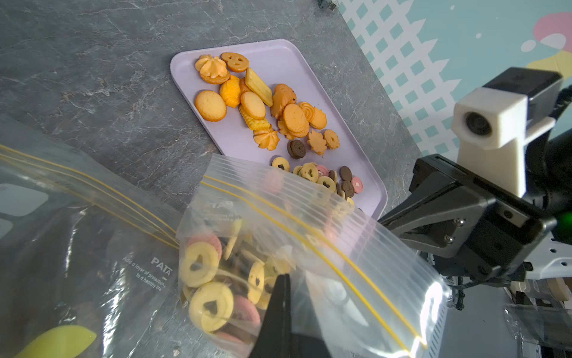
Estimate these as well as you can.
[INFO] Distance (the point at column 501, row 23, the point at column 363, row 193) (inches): 19.6
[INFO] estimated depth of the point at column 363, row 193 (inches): 15.8
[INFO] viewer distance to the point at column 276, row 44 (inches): 15.7
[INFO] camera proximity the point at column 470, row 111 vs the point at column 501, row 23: point at column 470, row 111
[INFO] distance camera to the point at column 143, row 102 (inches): 9.3
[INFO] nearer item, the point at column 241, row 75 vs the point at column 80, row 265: point at column 80, row 265
